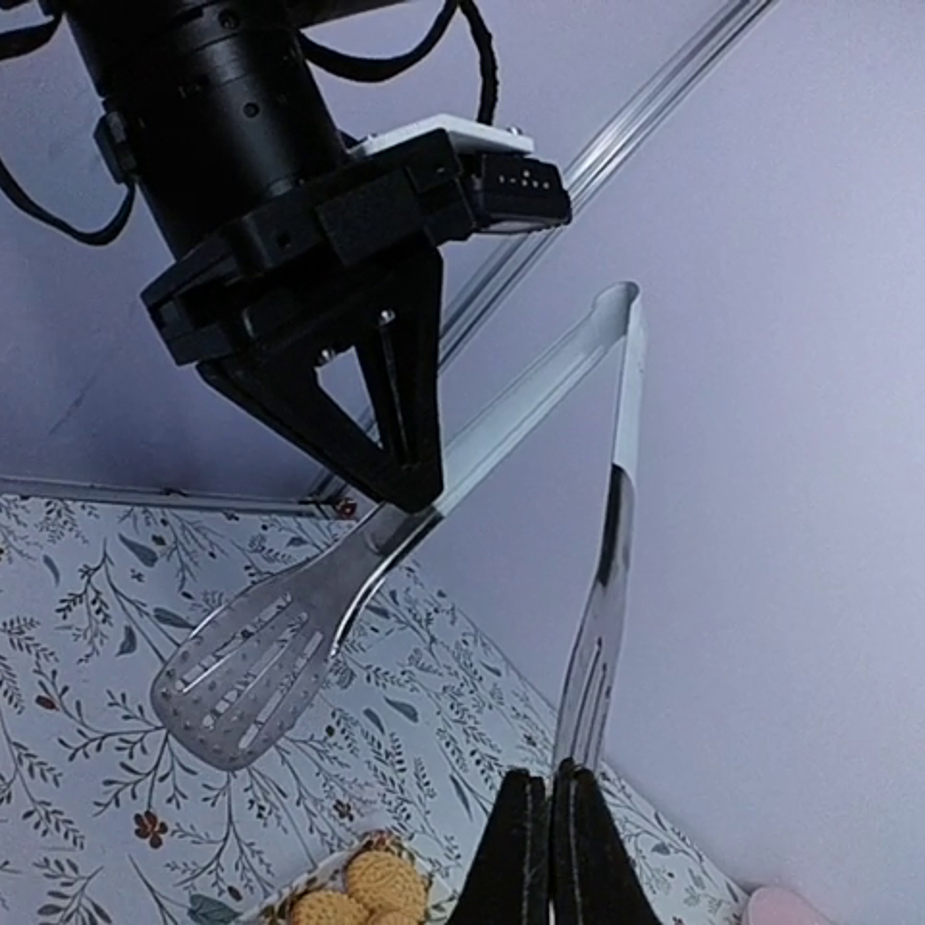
tool tip to the floral tray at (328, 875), distance please
Give it in m. 0.268 m
